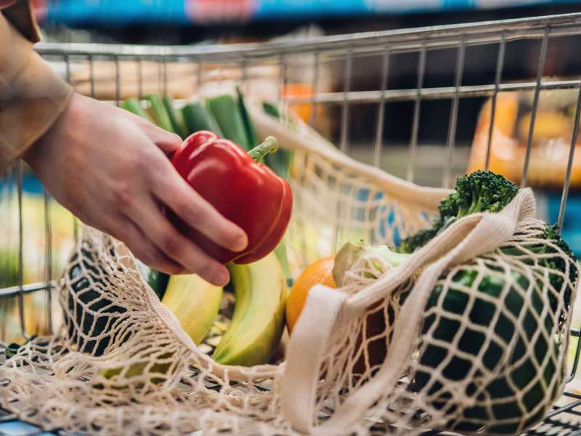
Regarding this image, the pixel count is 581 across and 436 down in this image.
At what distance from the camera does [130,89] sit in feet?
3.42

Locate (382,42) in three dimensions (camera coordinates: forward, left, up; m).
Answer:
(0.82, -0.13, 0.25)

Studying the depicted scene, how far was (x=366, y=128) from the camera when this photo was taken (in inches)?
70.4

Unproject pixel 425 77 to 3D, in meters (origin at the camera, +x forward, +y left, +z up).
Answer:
(1.65, -0.39, 0.40)

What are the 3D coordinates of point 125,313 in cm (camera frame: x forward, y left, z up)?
(57, 16, -10)

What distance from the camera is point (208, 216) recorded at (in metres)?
0.42

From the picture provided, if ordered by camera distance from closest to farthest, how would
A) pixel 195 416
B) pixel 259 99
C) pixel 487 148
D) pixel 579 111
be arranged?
pixel 195 416 < pixel 579 111 < pixel 487 148 < pixel 259 99

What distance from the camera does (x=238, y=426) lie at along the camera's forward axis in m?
0.43

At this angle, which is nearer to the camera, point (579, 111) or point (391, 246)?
point (579, 111)

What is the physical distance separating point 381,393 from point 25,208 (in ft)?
2.37

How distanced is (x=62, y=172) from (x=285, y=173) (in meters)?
0.57

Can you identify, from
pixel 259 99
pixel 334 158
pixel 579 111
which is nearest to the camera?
pixel 579 111

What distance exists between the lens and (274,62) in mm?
1062

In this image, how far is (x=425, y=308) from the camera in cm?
46

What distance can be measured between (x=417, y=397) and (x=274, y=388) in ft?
0.44

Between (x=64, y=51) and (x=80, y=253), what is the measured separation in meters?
0.33

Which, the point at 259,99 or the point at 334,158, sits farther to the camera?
the point at 259,99

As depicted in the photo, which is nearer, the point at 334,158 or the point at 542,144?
the point at 334,158

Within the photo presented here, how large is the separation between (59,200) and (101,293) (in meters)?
0.16

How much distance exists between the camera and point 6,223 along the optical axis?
3.10 feet

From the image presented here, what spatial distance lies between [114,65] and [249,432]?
2.60ft

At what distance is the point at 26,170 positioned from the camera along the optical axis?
0.76 meters

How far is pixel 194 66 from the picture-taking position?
1.13 m
